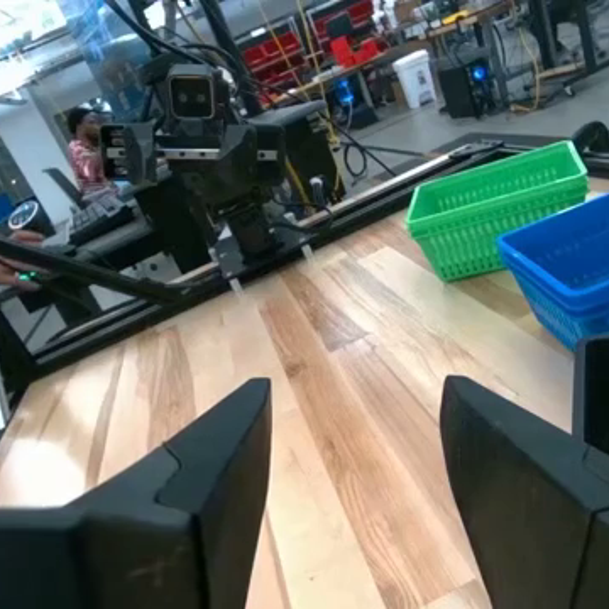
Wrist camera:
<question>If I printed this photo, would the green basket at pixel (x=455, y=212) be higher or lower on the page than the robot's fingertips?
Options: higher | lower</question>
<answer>higher</answer>
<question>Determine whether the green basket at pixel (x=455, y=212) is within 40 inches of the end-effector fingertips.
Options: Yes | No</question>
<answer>Yes</answer>
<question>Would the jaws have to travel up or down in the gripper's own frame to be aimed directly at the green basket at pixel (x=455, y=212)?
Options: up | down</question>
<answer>down</answer>
